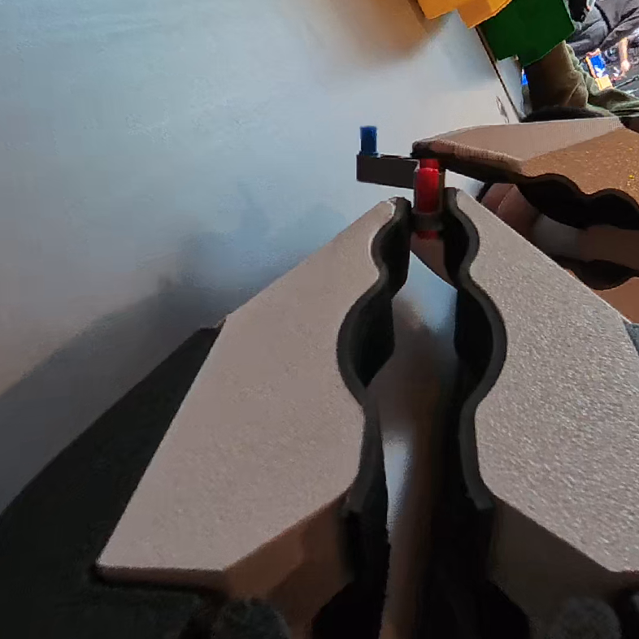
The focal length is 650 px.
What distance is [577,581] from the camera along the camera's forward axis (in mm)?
64

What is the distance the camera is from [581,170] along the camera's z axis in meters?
0.163

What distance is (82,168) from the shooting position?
150 mm

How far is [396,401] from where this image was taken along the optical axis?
0.780ft

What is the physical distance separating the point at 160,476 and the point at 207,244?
0.105 metres

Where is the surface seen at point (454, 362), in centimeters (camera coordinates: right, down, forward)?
(6.6, 1.8, 29.8)

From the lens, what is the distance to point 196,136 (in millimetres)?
188

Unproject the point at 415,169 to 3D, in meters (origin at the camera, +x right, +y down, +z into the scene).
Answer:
(0.024, -0.036, 0.151)

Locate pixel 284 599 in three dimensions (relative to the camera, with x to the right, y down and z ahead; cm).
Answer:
(-0.2, 2.9, 7.3)

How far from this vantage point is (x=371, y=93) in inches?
12.77

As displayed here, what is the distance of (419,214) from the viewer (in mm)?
141

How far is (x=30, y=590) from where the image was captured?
71mm

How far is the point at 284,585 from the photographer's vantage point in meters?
0.073
